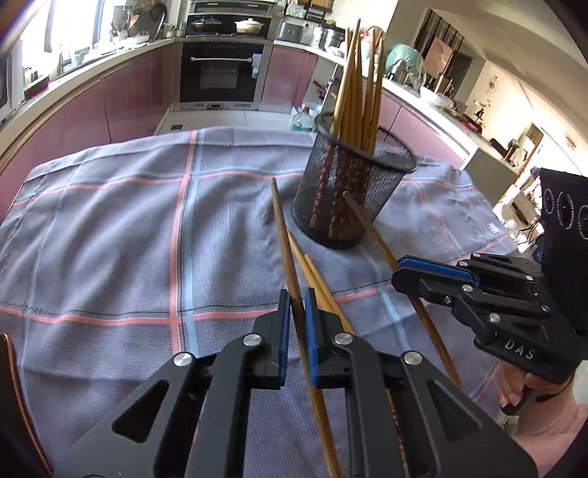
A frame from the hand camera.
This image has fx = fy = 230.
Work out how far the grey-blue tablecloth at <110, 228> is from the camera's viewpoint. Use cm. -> 15.2
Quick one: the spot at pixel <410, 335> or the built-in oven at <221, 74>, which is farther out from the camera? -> built-in oven at <221, 74>
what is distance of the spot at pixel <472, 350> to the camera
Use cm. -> 16.4
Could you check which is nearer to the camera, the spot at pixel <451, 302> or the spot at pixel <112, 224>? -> spot at pixel <451, 302>
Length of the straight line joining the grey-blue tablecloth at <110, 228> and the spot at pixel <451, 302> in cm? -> 26.4
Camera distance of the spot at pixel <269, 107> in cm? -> 210.0
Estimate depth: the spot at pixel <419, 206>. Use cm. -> 29.3
